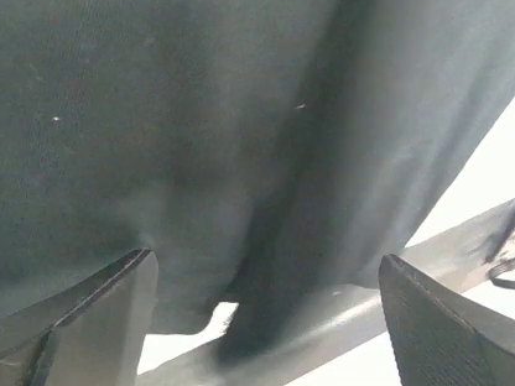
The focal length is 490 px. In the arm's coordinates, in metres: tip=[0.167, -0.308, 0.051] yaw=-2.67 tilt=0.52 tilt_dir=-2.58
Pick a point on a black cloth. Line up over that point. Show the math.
Black cloth: at (245, 89)
Spot straight below the gripper: (226, 207)
Gap right in the image ≈ 0.009 m
Gap up in the image ≈ 0.044 m
Image right, in the arm's axes = (cos(yaw), sin(yaw)) = (cos(-2.67), sin(-2.67)) = (-0.891, -0.454)
Image up, in the arm's axes = (-sin(yaw), cos(yaw)) = (0.454, -0.891)
Move = gap right · image right + gap up · image up = 0.009 · (-0.891, -0.454) + 0.044 · (0.454, -0.891) = (0.012, -0.043) m
Target = tip + move = (0.167, -0.308) + (0.012, -0.043) = (0.179, -0.351) m
Distance to move = √(0.012² + (-0.043)²) = 0.045 m
Lined up to begin with (within 0.02 m)? 0.045 ≥ 0.02, so no
